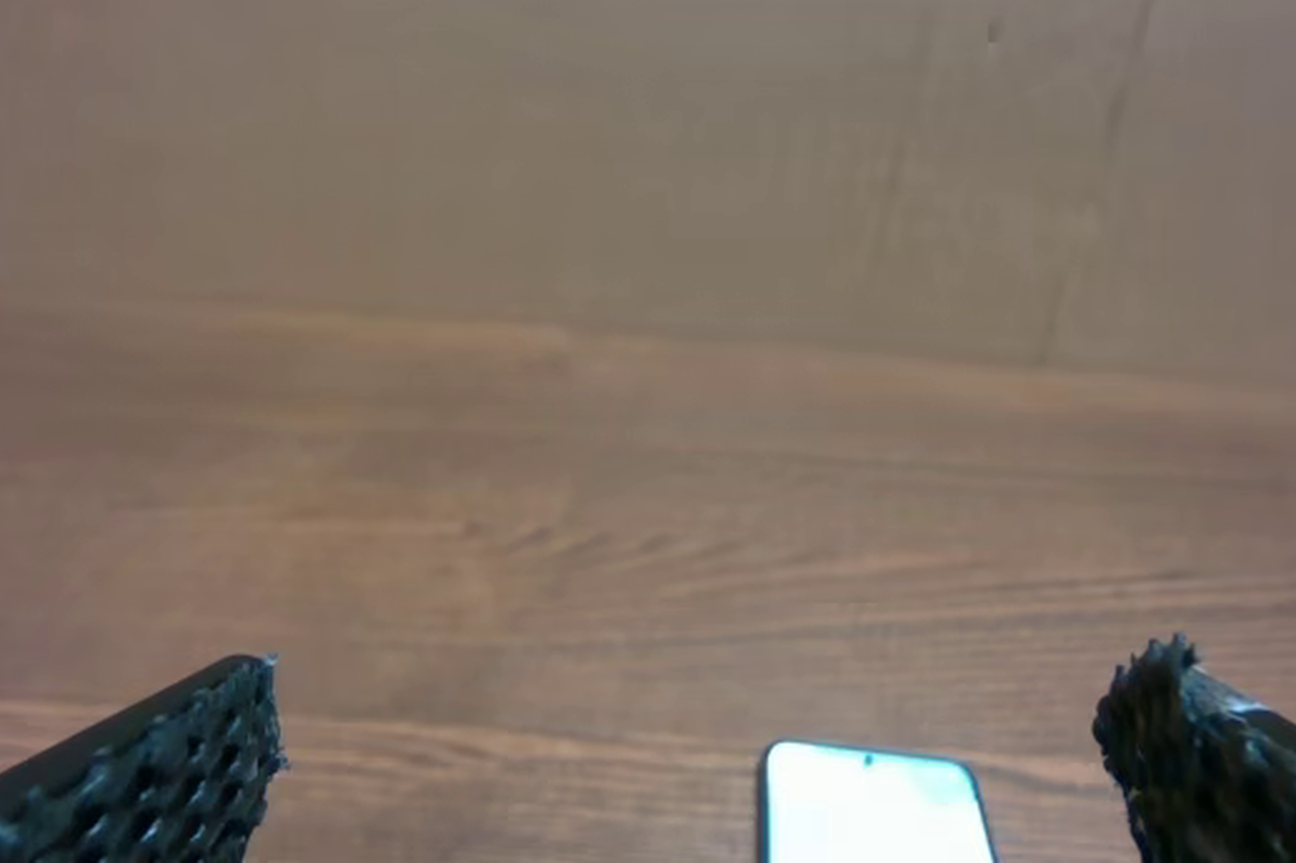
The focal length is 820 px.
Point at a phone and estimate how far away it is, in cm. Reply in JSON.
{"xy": [864, 804], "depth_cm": 27.5}
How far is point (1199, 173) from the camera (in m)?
0.578
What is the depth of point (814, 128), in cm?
56.6
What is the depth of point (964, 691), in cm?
33.2
